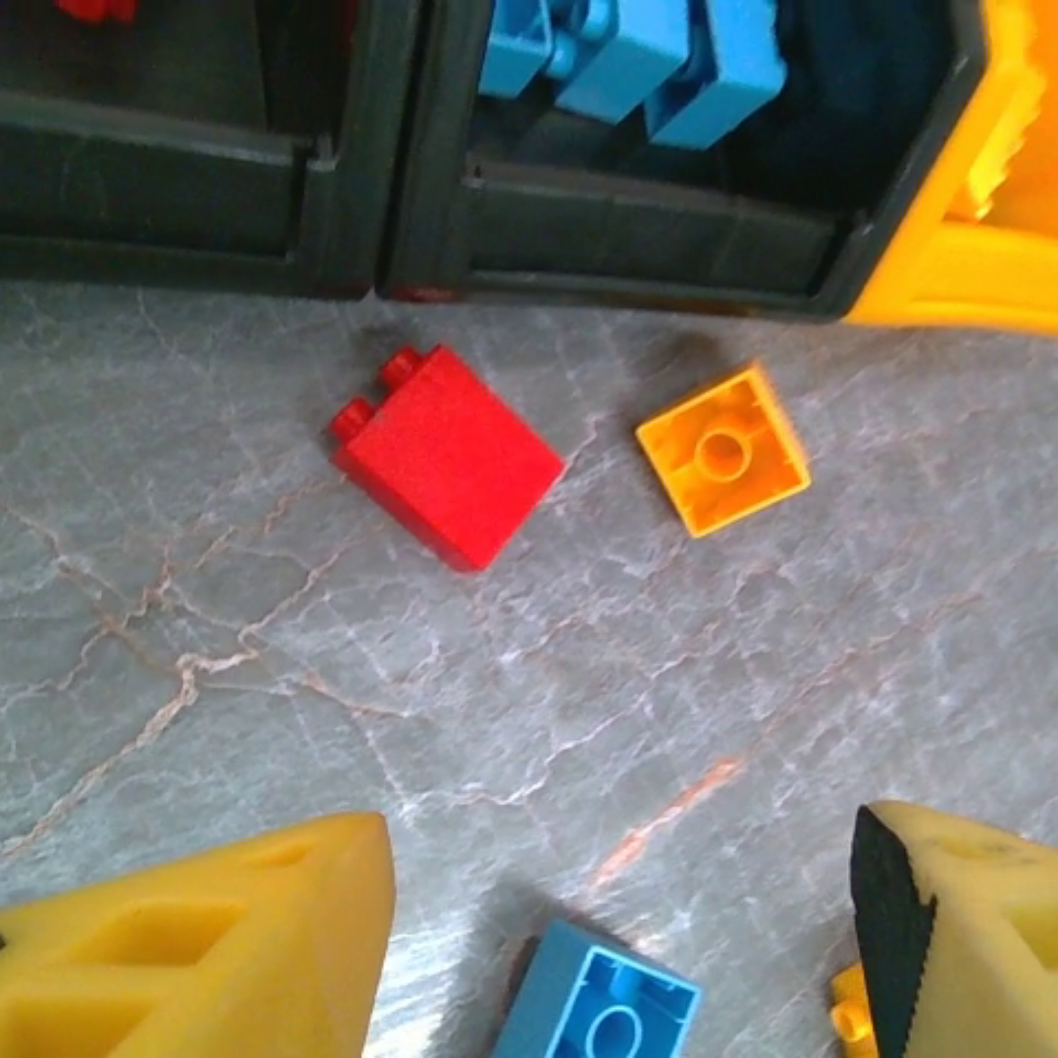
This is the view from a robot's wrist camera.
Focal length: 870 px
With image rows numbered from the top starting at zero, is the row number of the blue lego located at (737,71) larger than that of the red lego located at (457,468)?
No
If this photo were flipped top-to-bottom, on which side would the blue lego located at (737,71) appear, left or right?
Right
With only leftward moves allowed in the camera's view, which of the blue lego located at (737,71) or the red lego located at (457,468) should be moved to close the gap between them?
The blue lego
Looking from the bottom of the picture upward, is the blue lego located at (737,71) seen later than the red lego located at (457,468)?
Yes
